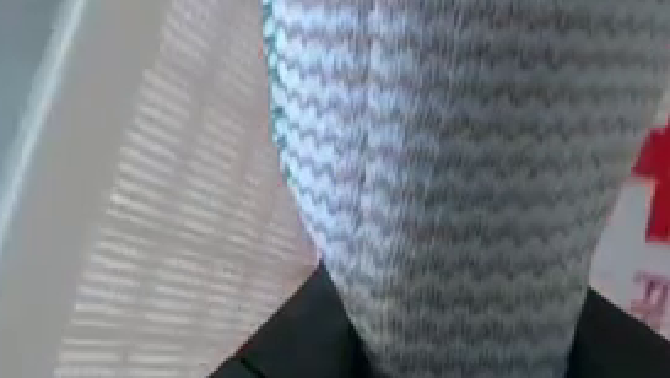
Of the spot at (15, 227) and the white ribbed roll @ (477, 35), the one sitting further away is the spot at (15, 227).
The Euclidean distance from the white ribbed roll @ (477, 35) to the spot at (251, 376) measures 3.6 cm.
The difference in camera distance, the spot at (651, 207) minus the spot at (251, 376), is 17.2 cm.
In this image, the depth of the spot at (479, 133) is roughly 7.0 cm.
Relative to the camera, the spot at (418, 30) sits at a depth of 6.7 cm.
